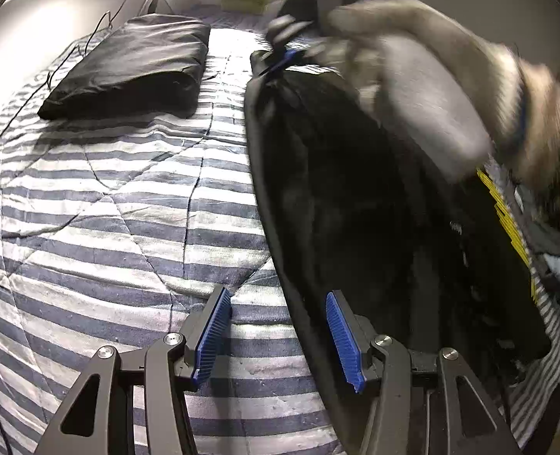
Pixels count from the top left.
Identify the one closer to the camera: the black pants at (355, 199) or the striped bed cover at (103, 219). the striped bed cover
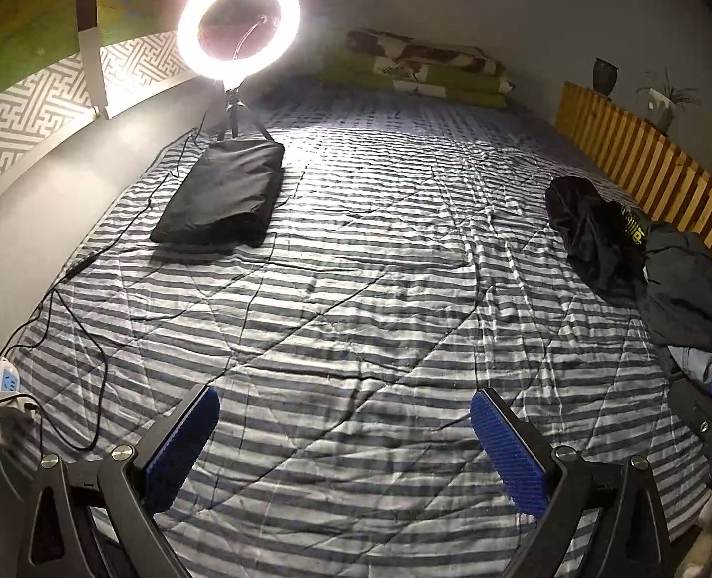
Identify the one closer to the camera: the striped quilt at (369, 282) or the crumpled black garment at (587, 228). the striped quilt
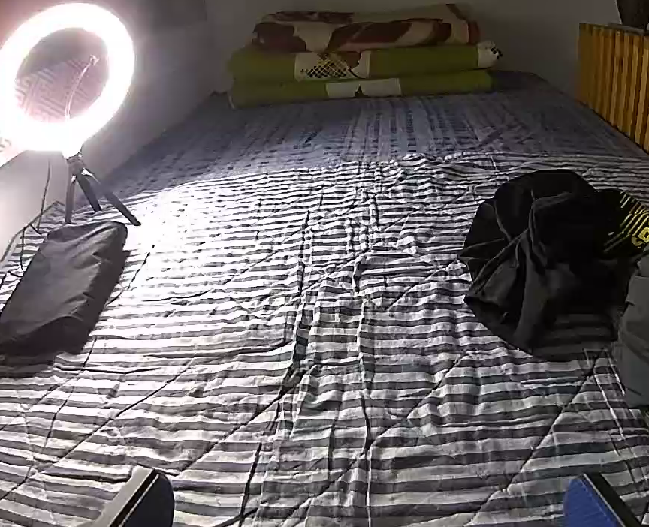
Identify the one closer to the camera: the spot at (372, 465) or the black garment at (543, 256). the spot at (372, 465)
